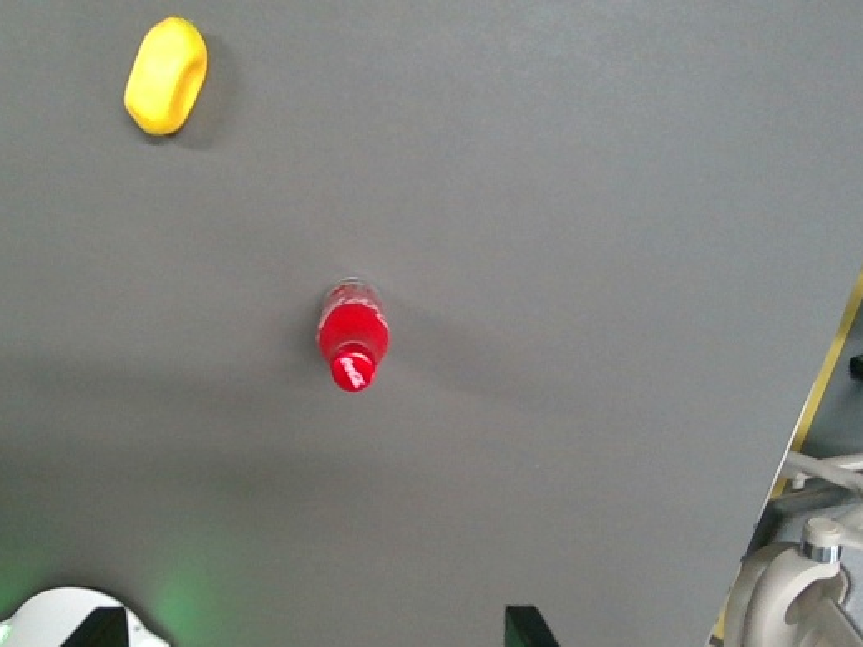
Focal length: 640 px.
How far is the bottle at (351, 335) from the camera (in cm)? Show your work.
True size ≈ 4.9 cm
Opposite edges: (317, 335), (389, 335)
Size in pixels = 389 − 317 = 72 px
Depth = focal length × true size / size in pixels = 640 × 4.9 / 72 = 43.6 cm
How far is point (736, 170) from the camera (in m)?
0.53
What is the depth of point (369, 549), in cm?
64.7
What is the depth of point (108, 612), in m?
0.13
